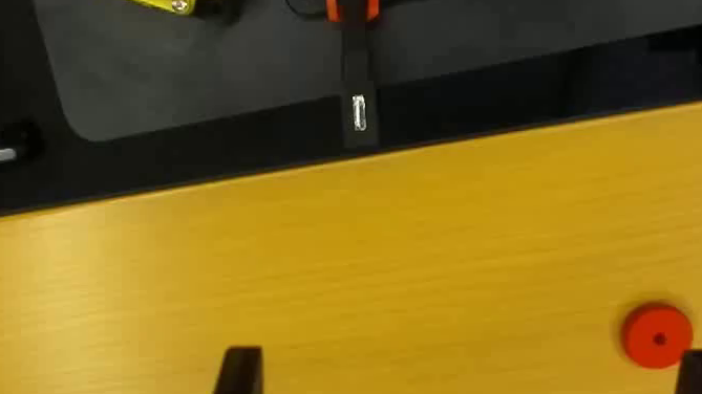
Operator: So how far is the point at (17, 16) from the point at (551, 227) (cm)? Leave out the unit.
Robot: 134.6
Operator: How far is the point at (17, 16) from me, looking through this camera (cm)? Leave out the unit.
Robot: 148.8
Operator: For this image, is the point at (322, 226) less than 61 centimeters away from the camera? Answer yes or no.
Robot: yes
